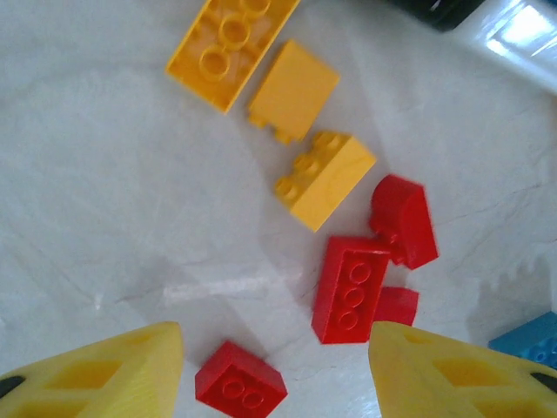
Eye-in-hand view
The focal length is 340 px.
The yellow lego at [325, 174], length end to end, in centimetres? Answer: 4.6cm.
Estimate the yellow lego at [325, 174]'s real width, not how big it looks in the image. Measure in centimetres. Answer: roughly 3.3cm
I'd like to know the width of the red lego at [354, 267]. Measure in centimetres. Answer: Maybe 3.6cm.
